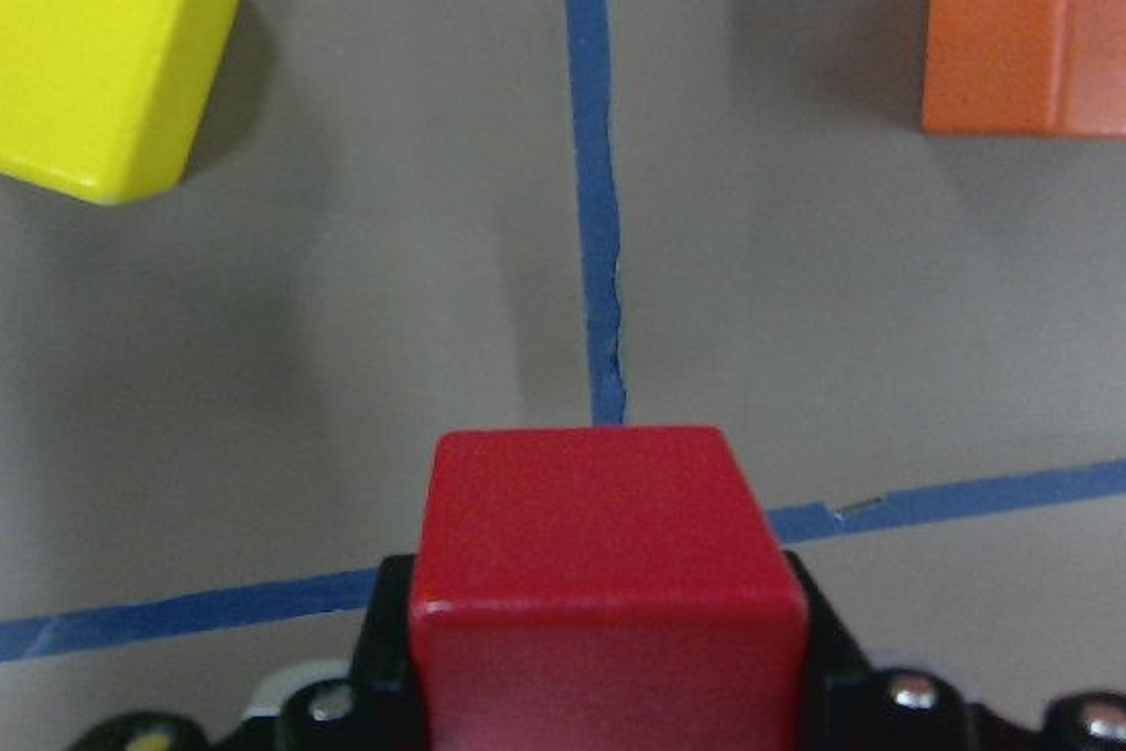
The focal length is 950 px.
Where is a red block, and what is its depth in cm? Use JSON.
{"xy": [610, 603], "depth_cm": 12.0}
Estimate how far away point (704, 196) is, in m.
0.230
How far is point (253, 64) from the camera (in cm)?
21.2
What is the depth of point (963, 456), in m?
0.247
